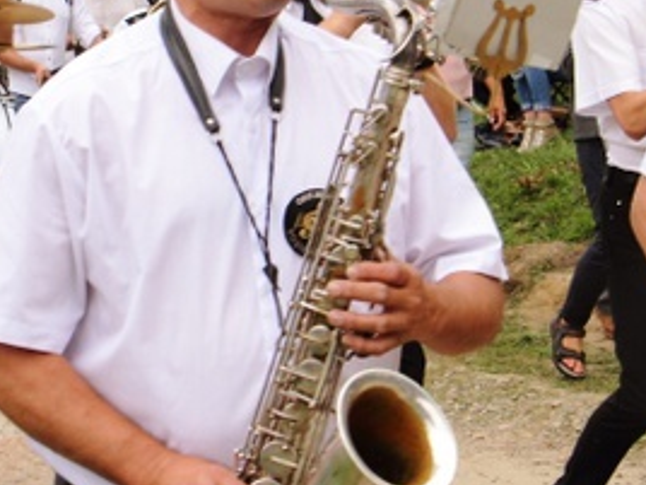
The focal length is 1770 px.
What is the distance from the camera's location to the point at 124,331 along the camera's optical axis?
9.80 ft

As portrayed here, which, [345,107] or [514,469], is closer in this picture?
[345,107]

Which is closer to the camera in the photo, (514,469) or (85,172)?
(85,172)

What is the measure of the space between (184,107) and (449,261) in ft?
1.90

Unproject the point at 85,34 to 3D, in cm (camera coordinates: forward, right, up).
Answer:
(1137, -153, 134)

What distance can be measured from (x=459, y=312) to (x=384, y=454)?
0.29 metres

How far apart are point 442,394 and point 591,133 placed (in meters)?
1.93

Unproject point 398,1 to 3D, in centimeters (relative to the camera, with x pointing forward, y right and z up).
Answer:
(318, 14, 43)

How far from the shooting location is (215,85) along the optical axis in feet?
10.1

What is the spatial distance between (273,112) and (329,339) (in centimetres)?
44

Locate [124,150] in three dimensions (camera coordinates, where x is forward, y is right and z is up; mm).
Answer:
(2976, -335, 154)

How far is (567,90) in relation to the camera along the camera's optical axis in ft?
49.1

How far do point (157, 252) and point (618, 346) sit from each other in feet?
10.9

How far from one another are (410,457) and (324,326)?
0.27 meters

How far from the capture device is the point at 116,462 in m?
2.91

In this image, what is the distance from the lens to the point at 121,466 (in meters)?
2.90

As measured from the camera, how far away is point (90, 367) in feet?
9.96

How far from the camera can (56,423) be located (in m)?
2.94

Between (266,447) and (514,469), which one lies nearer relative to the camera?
(266,447)

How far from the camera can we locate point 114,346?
3000 millimetres

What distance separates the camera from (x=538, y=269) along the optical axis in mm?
11183
